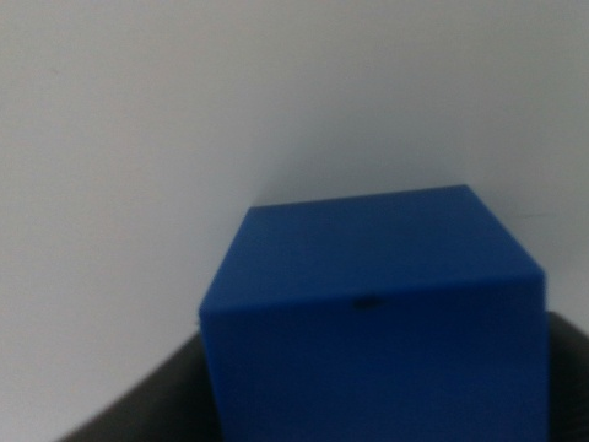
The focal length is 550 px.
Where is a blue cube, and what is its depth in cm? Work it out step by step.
Pixel: (372, 311)
Edges: (200, 313), (544, 313)
Span in pixels = 544 - 200 = 344 px
Real span ≈ 5.5 cm
Distance = focal length · real span / span in pixels = 550 · 5.5 / 344 = 8.8 cm
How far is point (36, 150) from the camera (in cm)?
12.4
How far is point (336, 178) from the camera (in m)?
0.13
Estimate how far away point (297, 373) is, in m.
0.09
